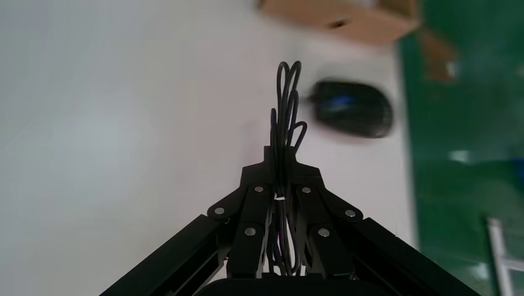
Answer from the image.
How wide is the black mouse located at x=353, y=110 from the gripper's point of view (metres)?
That'd be about 0.054 metres.

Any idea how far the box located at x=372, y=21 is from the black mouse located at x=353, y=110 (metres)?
Approximately 0.101 metres.

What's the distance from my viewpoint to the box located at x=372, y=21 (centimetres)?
28.9 centimetres from the camera.

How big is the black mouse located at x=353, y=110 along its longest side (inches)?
It's 3.6 inches long.

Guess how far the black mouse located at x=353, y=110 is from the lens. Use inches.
11.0 inches or so.

